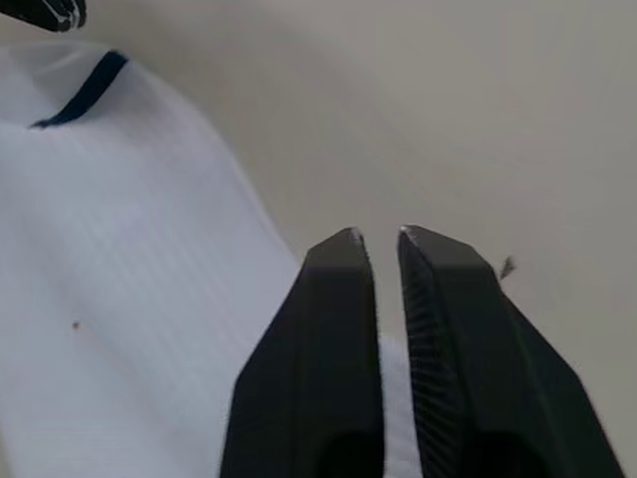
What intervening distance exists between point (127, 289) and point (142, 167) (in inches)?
1.59

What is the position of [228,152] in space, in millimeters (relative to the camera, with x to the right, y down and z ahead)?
(-26, -26, 180)

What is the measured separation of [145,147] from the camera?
0.181 m

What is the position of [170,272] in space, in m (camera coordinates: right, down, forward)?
(-0.037, 0.008, 0.156)

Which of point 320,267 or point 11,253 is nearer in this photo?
point 320,267

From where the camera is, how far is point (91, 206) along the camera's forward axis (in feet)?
0.552

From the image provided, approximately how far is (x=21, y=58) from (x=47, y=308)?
10.1cm

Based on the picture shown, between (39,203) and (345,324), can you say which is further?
(39,203)

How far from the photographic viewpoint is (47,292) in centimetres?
15.7

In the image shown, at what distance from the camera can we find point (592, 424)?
0.063 meters

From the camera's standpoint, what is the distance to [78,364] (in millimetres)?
147

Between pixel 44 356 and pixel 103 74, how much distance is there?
0.097m

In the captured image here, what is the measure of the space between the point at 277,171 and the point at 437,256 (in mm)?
100

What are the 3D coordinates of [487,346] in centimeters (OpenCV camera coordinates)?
(1.8, 1.2, 6.7)

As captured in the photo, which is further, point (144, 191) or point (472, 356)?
point (144, 191)

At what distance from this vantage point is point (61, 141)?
7.19 inches

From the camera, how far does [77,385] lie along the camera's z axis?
0.473 feet

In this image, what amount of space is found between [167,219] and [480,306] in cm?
11.2

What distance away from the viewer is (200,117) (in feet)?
0.617

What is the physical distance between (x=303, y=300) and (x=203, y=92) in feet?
0.445

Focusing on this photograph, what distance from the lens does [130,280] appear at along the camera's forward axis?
0.508ft
